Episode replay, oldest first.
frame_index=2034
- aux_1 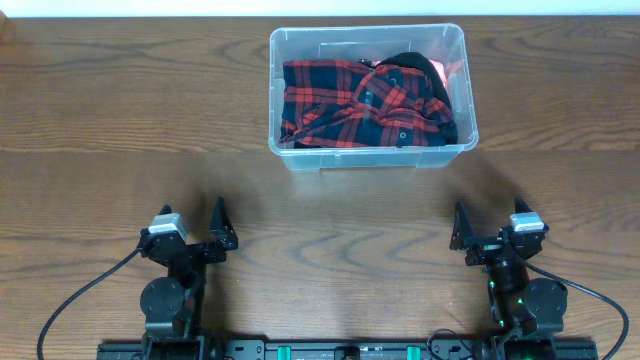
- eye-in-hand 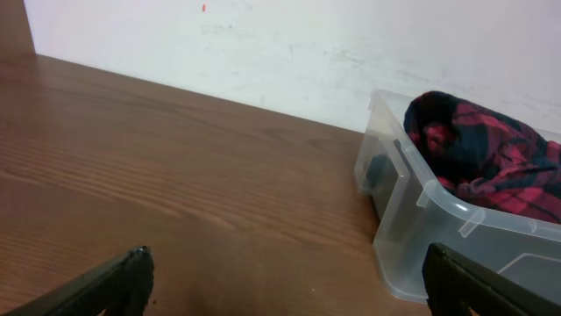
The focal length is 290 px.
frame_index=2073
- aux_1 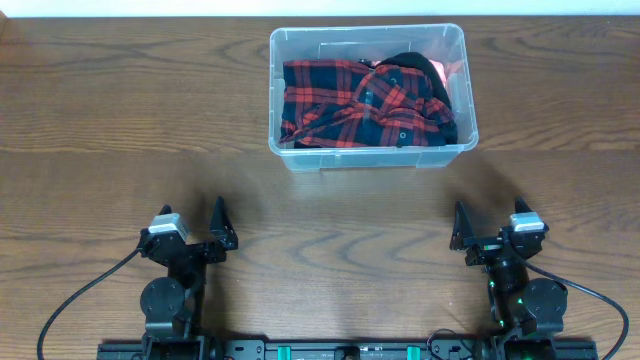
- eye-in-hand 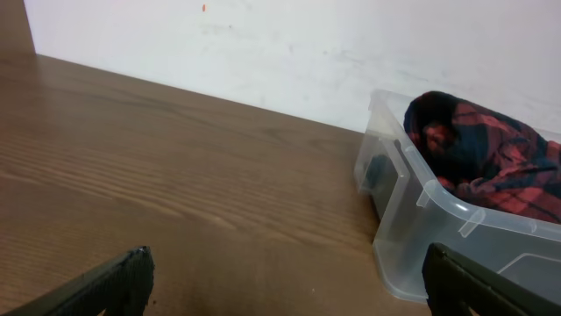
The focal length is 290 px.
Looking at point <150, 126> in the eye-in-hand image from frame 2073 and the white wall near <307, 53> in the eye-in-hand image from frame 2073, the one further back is the white wall near <307, 53> in the eye-in-hand image from frame 2073.
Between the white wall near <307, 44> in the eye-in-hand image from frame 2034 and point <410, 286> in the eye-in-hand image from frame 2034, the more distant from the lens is the white wall near <307, 44> in the eye-in-hand image from frame 2034.
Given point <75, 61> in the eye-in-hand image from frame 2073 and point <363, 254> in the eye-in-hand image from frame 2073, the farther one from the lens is point <75, 61> in the eye-in-hand image from frame 2073.
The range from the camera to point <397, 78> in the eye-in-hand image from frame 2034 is 56.8 centimeters.
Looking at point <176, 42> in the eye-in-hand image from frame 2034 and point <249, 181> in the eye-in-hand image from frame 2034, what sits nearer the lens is point <249, 181> in the eye-in-hand image from frame 2034.
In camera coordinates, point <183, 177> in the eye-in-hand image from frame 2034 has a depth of 37.4 centimeters.
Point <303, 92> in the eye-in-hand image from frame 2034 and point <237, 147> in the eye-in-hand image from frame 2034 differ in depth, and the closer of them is point <237, 147> in the eye-in-hand image from frame 2034.
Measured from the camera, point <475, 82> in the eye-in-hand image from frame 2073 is 55.9 centimeters away.
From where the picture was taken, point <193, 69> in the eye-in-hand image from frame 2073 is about 59.6 centimeters away.
